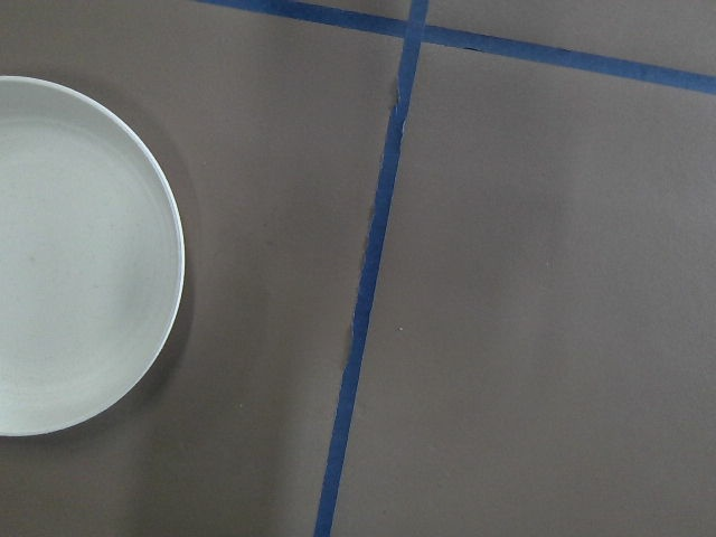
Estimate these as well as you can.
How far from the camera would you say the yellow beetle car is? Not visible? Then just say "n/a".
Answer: n/a
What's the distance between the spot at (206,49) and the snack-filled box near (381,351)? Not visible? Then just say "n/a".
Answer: n/a
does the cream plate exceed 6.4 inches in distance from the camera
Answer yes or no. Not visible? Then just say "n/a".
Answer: yes
